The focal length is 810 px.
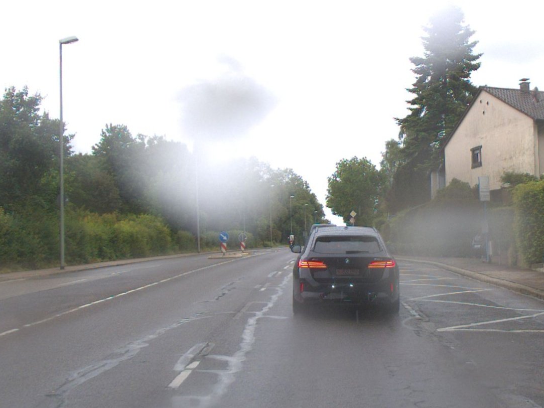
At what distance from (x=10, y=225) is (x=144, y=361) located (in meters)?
28.6

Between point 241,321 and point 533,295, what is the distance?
762 centimetres

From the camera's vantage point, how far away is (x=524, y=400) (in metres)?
6.77

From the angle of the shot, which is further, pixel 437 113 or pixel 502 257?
pixel 437 113

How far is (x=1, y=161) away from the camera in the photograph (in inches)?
1481

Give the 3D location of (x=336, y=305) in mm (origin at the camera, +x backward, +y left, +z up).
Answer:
(-13147, -1050, -1575)

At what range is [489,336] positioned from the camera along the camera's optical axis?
1083 centimetres

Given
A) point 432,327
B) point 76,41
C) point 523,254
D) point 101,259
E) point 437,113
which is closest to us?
point 432,327

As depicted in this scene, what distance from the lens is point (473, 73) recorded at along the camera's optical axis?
61519 millimetres

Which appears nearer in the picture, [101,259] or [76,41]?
[76,41]

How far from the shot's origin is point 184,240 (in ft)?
252

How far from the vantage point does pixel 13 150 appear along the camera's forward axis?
37.5 meters

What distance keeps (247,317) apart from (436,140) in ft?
170

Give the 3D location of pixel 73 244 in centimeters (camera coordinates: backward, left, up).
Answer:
(-4324, 1028, -203)

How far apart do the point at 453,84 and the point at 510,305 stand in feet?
151

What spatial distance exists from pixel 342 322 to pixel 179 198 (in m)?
59.7

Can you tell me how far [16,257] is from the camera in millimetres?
36132

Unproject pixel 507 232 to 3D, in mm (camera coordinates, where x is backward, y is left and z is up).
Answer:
(-29059, -8619, -985)

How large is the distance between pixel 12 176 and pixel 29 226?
7.35 ft

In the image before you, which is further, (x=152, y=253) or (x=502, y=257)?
(x=152, y=253)

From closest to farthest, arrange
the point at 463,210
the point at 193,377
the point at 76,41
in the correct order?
the point at 193,377
the point at 76,41
the point at 463,210

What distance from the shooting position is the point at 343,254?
43.2 feet

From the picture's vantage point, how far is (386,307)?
43.4 feet
